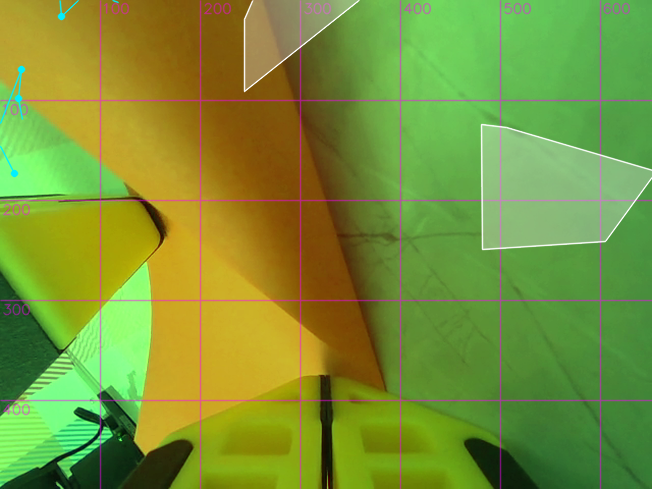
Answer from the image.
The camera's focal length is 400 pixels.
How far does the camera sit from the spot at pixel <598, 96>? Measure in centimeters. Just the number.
3.6
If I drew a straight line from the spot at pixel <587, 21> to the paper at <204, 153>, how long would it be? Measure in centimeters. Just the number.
5.0
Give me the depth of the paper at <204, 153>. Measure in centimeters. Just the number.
6.3
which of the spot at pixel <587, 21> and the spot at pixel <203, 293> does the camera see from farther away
spot at pixel <203, 293>
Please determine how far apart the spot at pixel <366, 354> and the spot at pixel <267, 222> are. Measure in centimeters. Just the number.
3.2
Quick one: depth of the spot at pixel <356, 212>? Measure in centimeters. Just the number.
6.3
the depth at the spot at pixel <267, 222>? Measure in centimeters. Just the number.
6.6
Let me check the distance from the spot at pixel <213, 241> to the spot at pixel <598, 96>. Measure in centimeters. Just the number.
6.0
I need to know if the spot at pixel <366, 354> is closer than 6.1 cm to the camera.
no
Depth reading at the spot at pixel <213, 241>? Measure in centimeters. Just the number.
7.4
